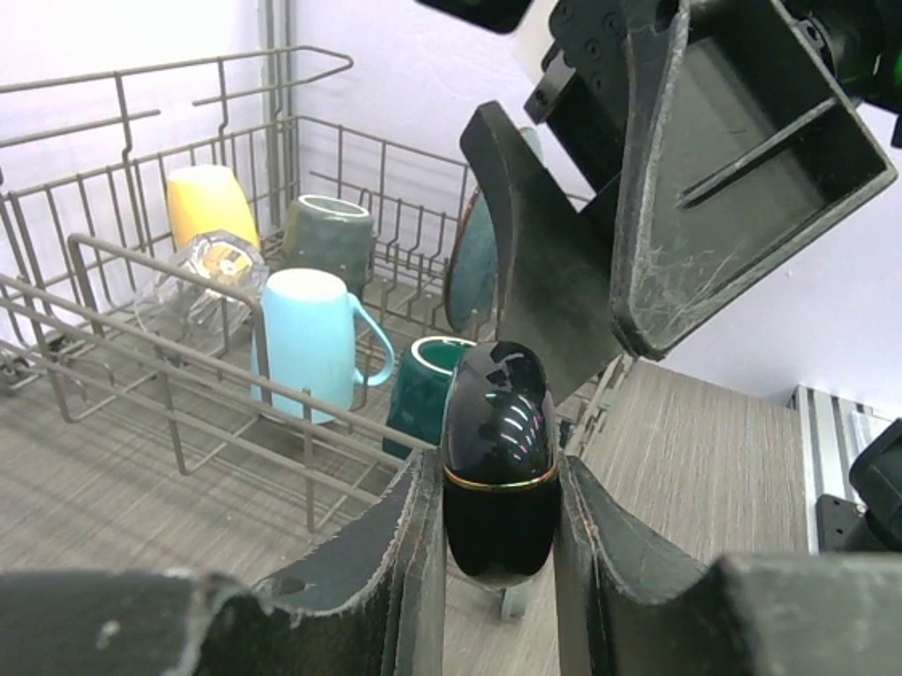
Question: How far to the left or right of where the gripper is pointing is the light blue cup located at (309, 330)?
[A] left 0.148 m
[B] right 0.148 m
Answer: A

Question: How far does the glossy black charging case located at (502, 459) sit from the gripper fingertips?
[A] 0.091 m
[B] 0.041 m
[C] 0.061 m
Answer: B

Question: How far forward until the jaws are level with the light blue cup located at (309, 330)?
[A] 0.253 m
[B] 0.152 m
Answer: A

